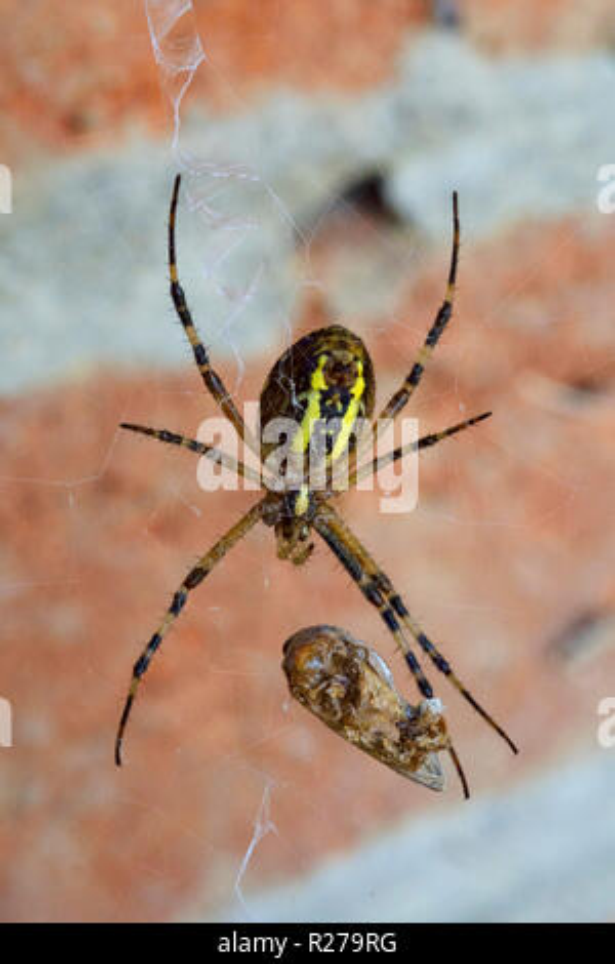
Prompt: Let me know the depth of the silk-wrapped insect. Give it in m.
Response: 0.089 metres, roughly.

Prompt: Any idea how wide the silk-wrapped insect is? Give it in m.
Response: Around 0.005 metres across.

Prompt: how long the silk-wrapped insect is? Give it in m.
Response: My estimate is 0.014 metres.

